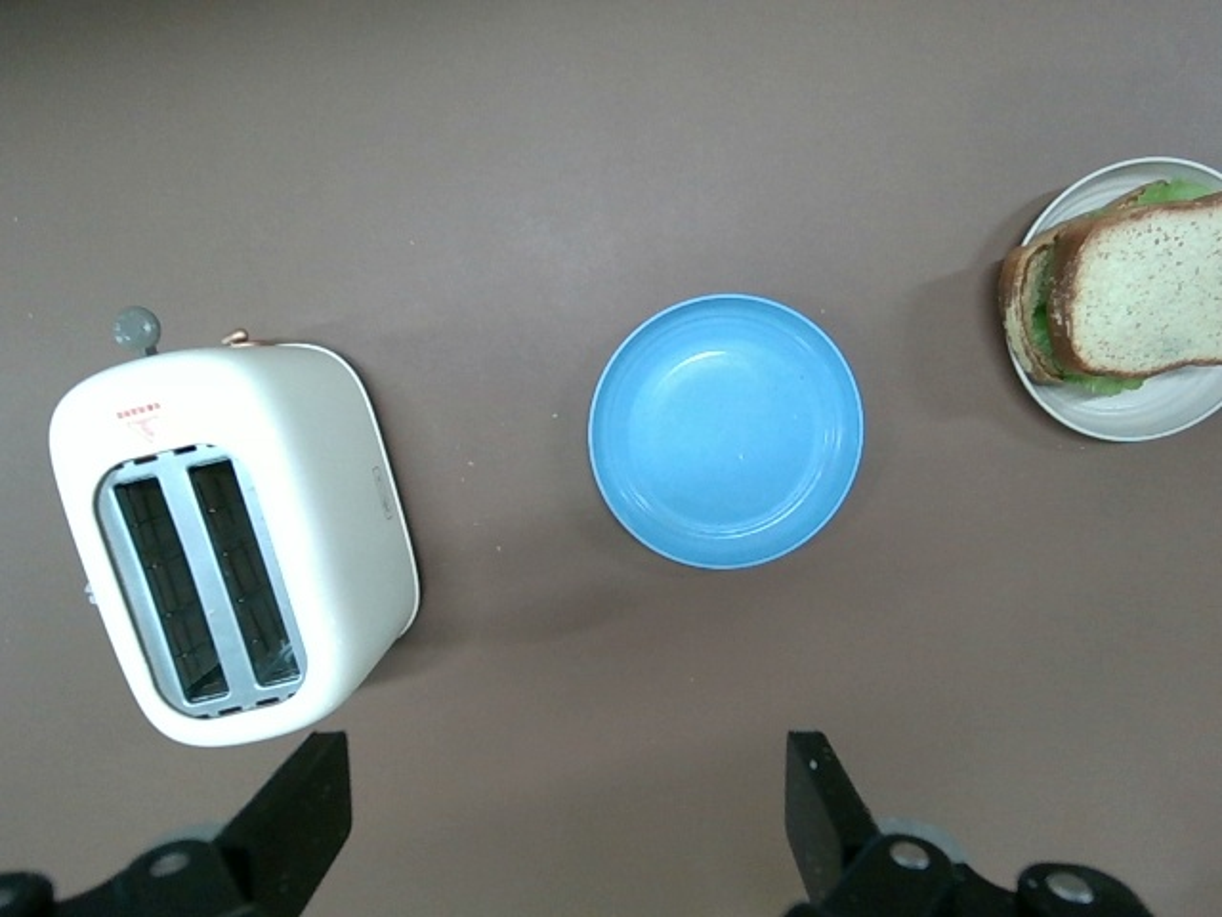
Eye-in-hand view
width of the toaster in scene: 191 mm.
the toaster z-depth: 409 mm.
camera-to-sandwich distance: 473 mm.
